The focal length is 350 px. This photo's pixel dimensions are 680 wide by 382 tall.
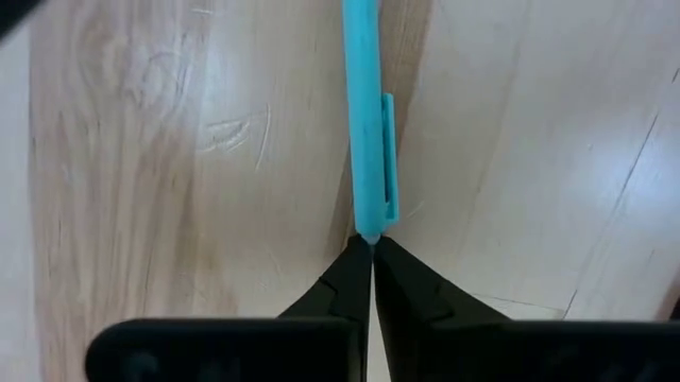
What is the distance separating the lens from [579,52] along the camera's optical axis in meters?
0.094

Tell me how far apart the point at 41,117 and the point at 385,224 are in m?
0.097

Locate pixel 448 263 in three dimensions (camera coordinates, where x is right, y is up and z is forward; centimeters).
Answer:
(3.3, -2.2, 10.7)

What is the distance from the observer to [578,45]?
0.094 meters

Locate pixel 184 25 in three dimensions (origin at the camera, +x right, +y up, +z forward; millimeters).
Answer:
(-41, 44, 88)

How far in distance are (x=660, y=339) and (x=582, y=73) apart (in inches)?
3.35

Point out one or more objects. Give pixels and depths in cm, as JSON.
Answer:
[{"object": "thin teal plastic pen", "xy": [364, 117], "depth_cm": 8.7}]

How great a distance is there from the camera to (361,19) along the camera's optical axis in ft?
0.277

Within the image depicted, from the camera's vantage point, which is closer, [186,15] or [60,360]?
[186,15]

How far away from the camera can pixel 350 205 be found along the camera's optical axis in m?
0.101

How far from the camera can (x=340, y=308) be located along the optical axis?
6.3 centimetres

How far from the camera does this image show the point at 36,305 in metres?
0.104

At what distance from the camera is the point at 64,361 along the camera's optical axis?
0.109 m

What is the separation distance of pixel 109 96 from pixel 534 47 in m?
0.116

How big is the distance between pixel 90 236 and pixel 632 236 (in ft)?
0.544

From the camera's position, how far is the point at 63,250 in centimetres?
10.0
